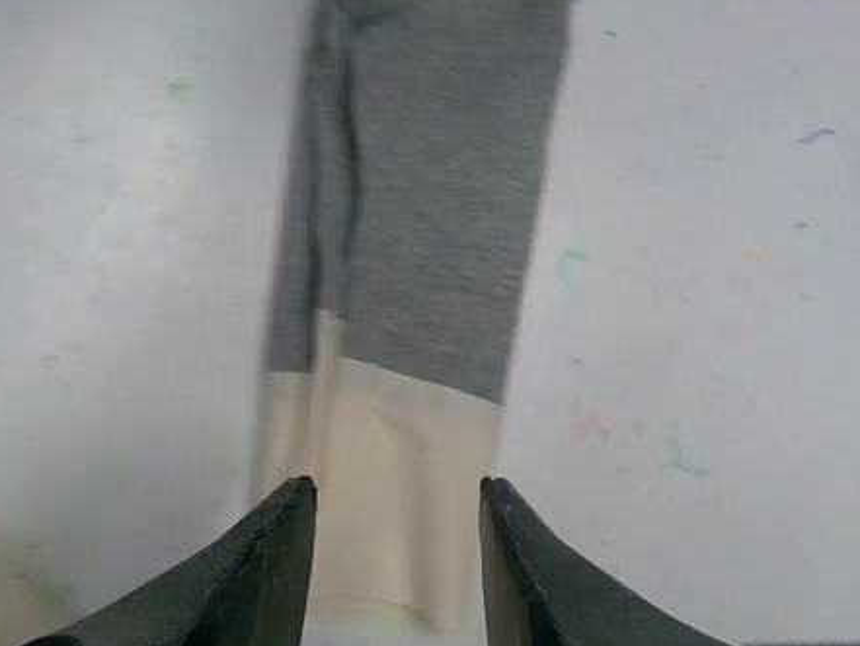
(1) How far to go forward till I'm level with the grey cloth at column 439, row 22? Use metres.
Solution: 0.188
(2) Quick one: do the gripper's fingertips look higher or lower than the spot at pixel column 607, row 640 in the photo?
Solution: higher
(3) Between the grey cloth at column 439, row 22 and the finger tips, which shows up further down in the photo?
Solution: the finger tips
